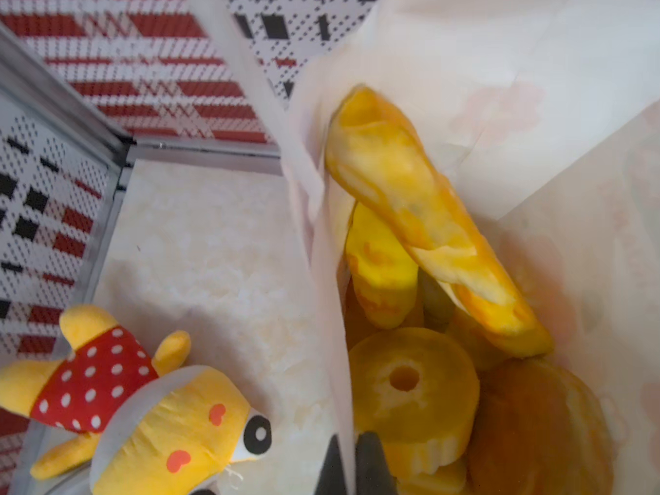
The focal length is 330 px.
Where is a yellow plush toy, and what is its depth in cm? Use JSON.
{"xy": [163, 423], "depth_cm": 24.4}
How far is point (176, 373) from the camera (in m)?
0.278
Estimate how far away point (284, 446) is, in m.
0.311
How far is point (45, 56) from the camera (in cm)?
30.7
